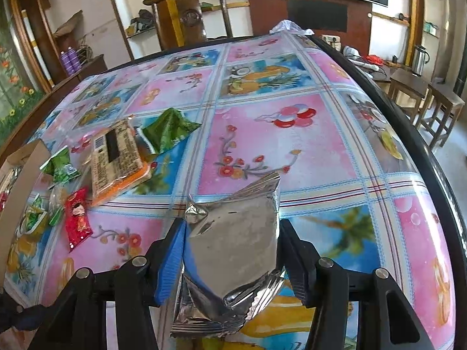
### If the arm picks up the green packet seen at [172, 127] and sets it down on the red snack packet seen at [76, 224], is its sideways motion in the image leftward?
Yes

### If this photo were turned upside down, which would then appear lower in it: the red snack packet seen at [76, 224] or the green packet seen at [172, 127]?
The green packet

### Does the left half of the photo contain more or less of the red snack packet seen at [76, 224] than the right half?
More

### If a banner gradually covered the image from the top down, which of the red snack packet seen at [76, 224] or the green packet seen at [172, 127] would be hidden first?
The green packet

